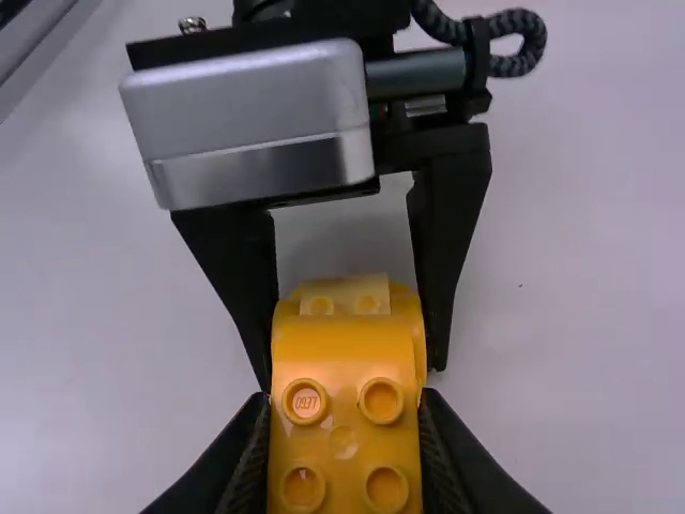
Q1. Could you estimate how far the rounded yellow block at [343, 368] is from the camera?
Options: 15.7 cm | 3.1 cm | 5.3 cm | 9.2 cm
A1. 9.2 cm

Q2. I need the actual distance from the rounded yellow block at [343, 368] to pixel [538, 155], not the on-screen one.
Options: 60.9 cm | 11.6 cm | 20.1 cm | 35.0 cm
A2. 20.1 cm

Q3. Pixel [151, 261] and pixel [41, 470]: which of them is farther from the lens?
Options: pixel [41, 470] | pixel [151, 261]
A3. pixel [151, 261]

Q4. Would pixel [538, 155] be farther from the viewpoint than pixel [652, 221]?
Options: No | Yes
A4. Yes

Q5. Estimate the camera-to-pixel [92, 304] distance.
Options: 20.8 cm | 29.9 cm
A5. 20.8 cm

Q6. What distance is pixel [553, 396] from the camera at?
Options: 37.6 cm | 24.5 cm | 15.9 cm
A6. 15.9 cm

